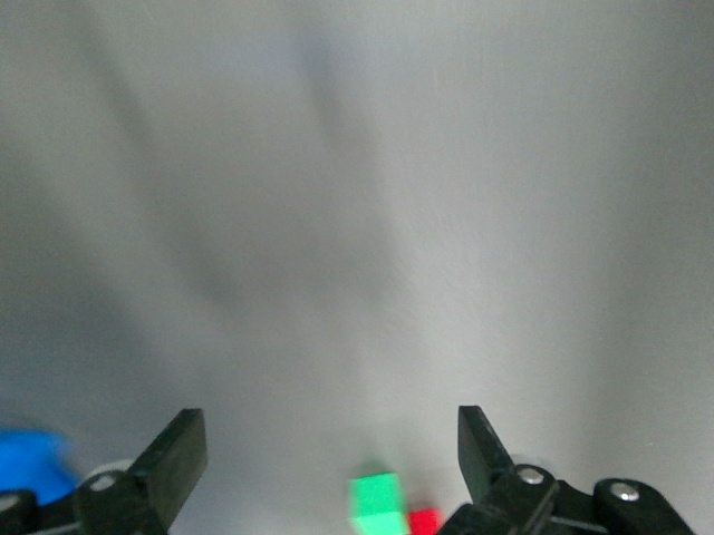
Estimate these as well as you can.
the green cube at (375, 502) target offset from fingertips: right by 22 millimeters / down by 138 millimeters / forward by 170 millimeters
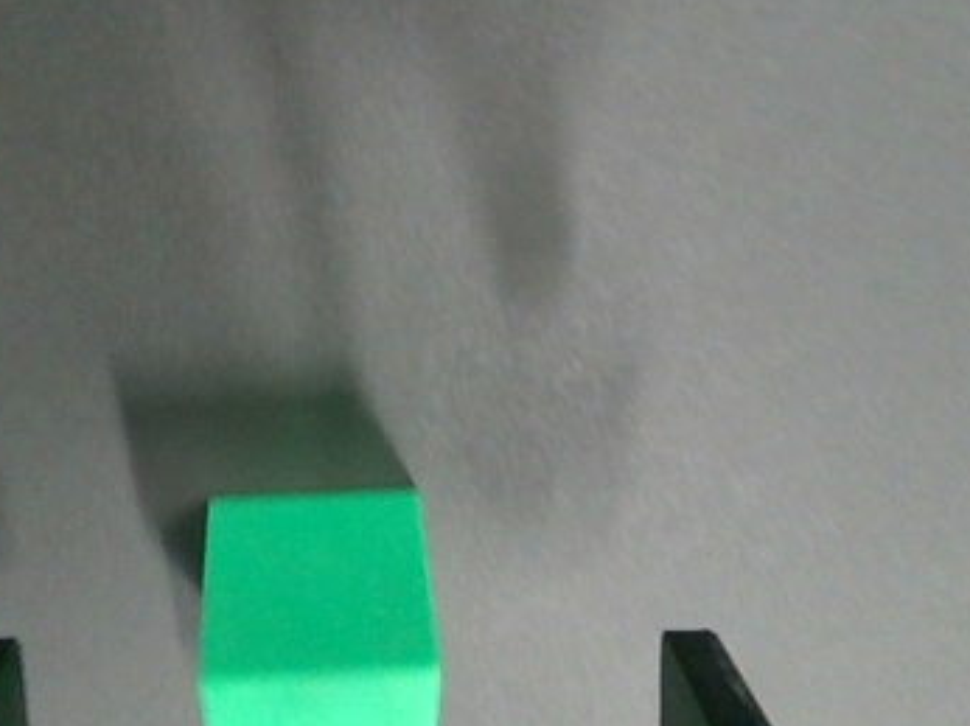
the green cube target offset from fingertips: left by 3 millimeters / up by 11 millimeters / back by 4 millimeters
